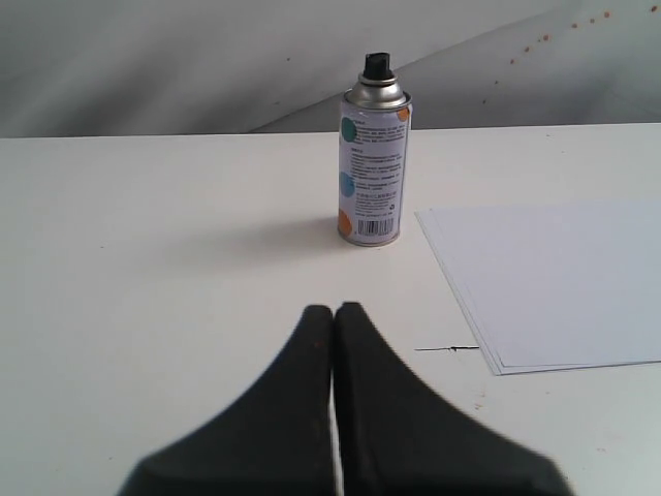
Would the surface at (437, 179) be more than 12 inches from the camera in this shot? yes
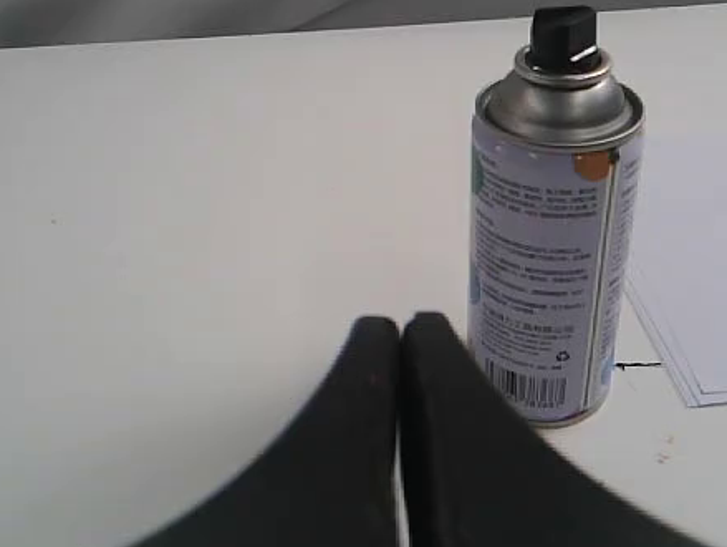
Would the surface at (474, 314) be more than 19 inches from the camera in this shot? no
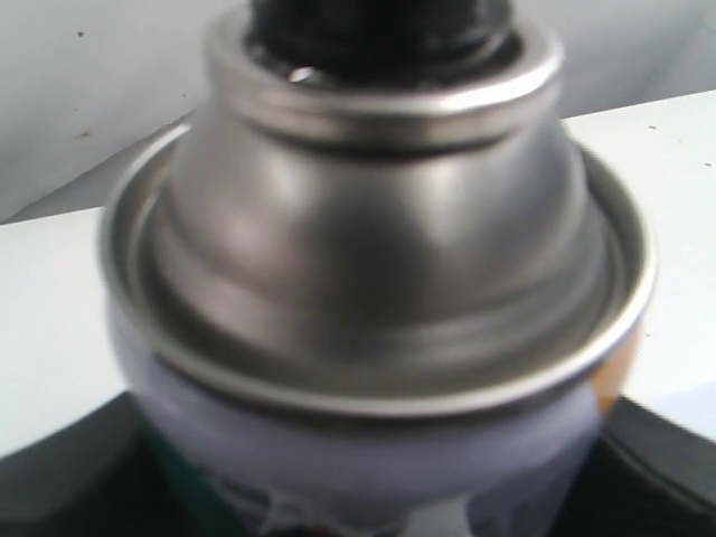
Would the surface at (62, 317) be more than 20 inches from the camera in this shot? no
